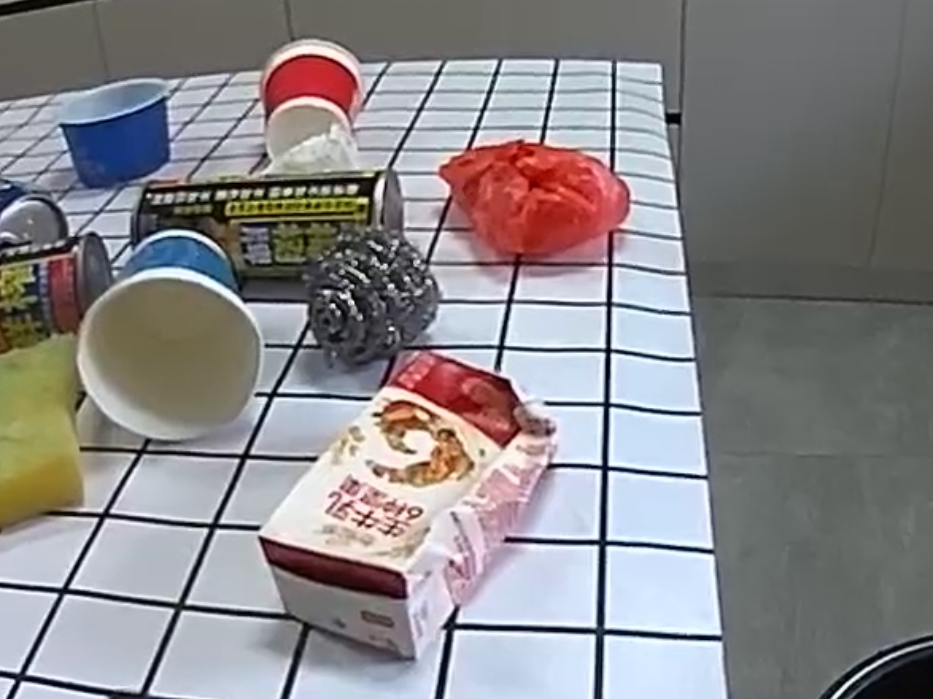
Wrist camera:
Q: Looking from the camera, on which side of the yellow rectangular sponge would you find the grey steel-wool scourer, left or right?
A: right
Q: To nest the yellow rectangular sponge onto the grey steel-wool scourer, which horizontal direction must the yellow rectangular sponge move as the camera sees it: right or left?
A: right
